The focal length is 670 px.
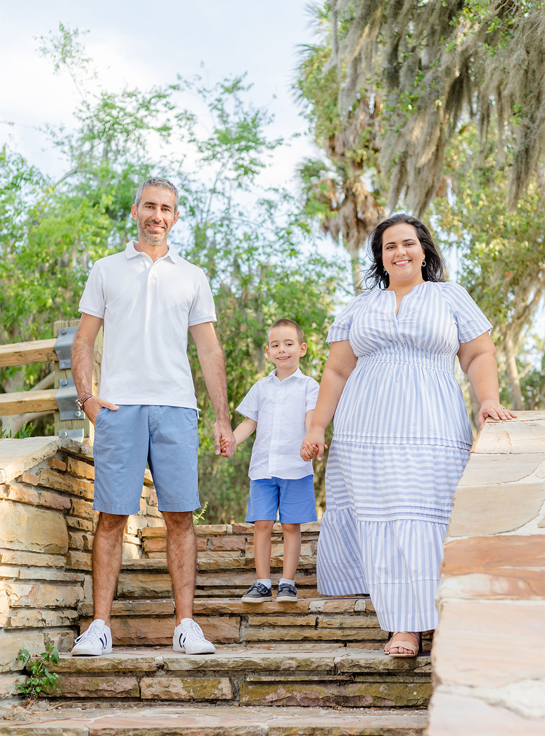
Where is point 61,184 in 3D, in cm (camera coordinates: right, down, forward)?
(-381, -332, 1220)

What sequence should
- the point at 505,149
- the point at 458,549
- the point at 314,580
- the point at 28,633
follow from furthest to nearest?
the point at 505,149
the point at 314,580
the point at 28,633
the point at 458,549

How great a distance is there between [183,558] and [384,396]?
105 cm

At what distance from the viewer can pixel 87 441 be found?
3316 mm

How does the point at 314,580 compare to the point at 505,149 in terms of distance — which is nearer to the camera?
the point at 314,580

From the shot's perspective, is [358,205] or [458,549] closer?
[458,549]

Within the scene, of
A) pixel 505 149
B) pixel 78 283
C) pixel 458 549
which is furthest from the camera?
pixel 78 283

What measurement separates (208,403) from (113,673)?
832 cm

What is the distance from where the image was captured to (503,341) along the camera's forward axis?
11648 millimetres

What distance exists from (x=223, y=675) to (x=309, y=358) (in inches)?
312

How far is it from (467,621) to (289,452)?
2.28 m

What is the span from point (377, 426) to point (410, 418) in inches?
4.8

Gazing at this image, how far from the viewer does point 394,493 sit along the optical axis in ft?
7.76

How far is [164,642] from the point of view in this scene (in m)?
2.89

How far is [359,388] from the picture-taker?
2.66 metres

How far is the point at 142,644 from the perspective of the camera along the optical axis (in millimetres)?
2898

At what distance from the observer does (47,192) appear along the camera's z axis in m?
10.9

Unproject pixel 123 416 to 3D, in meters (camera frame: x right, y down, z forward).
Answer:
(-0.60, 0.19, 2.72)

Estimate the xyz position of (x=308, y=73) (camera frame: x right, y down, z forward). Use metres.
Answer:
(0.69, -5.66, 12.97)

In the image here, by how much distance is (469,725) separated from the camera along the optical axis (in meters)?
1.00

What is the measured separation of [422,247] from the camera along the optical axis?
289 centimetres

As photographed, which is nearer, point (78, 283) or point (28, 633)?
point (28, 633)

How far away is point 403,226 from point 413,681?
1.73 metres
